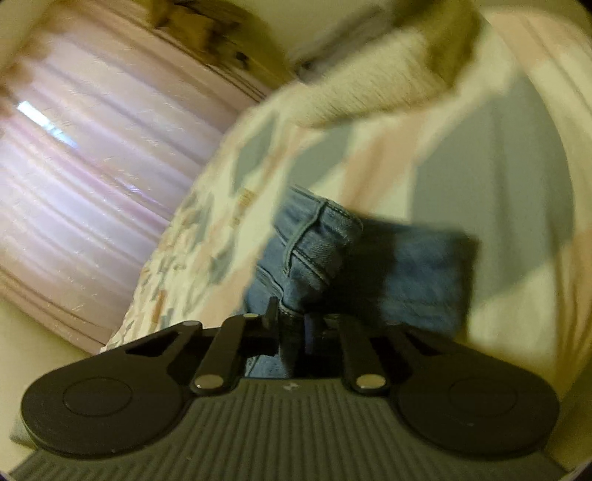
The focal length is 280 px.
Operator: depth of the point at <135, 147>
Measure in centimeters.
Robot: ~166.3 centimeters
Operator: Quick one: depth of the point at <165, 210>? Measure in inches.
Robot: ~73.3 inches
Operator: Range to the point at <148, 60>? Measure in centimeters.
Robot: ~151.1 centimeters
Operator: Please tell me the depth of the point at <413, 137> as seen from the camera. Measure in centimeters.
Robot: ~22.9 centimeters
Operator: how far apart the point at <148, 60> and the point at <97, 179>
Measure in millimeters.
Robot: ~951 millimeters
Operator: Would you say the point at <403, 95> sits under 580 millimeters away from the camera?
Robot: yes
